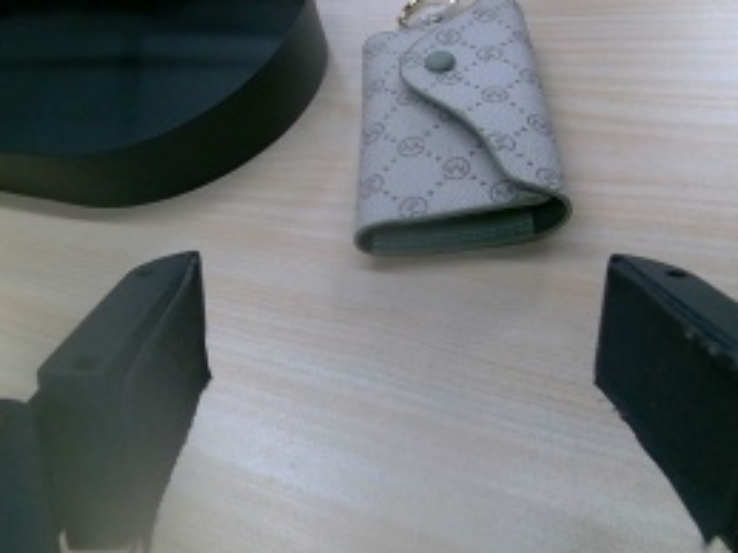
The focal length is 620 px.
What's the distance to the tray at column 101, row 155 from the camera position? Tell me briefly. Maybe 223 mm.
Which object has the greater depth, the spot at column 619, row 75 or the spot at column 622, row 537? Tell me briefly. The spot at column 619, row 75 is further.
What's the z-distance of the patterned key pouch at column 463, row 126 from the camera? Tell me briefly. It's roughly 198 mm from the lens.
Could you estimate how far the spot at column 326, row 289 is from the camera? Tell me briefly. The spot at column 326, row 289 sits about 200 mm away.
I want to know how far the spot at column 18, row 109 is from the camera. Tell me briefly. Somewhere near 308 mm.
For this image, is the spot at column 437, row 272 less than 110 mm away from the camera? no
